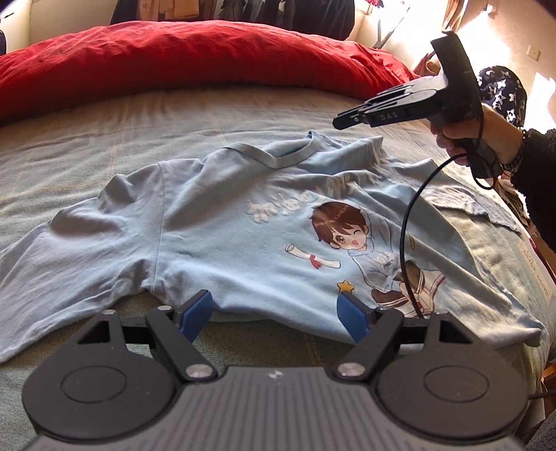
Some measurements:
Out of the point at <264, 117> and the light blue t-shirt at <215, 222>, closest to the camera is the light blue t-shirt at <215, 222>.
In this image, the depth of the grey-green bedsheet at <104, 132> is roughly thirty-two centimetres.
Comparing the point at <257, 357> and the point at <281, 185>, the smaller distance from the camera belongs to the point at <257, 357>.
